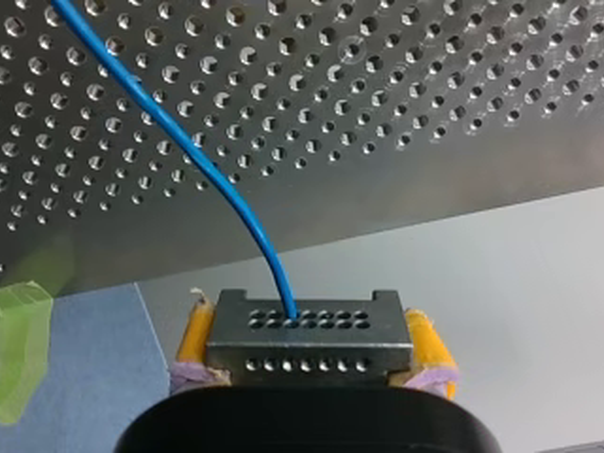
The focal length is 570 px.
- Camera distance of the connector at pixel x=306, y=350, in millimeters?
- around 110 mm
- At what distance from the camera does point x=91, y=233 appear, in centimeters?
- around 35.7 cm
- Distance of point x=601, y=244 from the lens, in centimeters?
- around 68.5 cm
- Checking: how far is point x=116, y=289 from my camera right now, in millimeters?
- around 556 mm
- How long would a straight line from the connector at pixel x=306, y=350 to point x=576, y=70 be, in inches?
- around 10.2 in
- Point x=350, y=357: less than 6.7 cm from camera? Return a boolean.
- false
